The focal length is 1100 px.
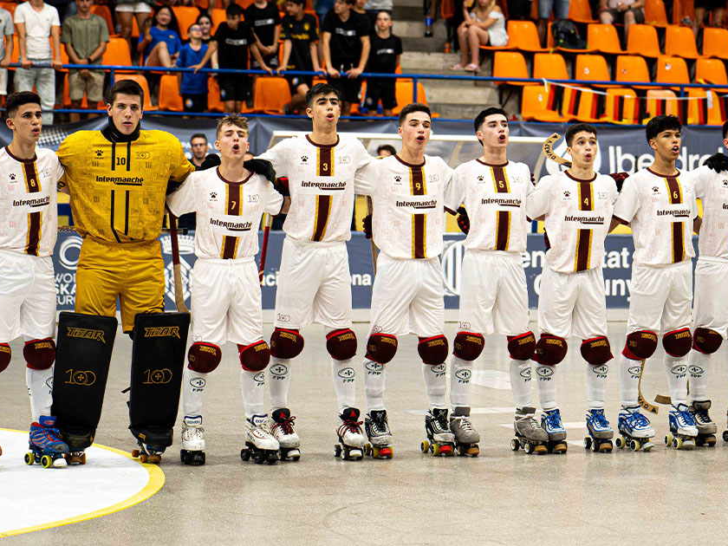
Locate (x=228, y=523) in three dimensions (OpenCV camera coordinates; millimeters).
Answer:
(-650, 1206, 5335)

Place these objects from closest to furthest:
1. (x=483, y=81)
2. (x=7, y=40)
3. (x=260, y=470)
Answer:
(x=260, y=470) < (x=7, y=40) < (x=483, y=81)

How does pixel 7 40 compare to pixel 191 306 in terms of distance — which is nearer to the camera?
pixel 191 306

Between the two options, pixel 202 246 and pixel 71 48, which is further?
pixel 71 48

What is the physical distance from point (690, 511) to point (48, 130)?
1121 centimetres

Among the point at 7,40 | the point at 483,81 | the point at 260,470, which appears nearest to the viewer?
the point at 260,470

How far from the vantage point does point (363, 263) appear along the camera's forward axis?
50.8 ft

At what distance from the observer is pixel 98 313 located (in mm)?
6882

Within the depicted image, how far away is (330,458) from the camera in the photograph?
715cm

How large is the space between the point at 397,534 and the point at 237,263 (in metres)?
2.42

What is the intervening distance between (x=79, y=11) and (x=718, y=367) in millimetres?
10148

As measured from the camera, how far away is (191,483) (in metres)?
6.30

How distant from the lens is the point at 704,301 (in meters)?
7.72

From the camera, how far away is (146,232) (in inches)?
272

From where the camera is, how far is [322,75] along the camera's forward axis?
51.6 feet

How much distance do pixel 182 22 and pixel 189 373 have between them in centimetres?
1185

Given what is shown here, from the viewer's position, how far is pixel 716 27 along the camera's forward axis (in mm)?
20501

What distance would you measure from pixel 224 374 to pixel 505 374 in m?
2.84

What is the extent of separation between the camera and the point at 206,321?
6.89m

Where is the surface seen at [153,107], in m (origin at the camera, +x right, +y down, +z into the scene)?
(-3.14, -2.49, 16.69)

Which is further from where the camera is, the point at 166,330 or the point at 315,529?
the point at 166,330

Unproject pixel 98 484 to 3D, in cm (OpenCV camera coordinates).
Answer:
(-148, 117, 622)

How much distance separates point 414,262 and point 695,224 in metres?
2.19
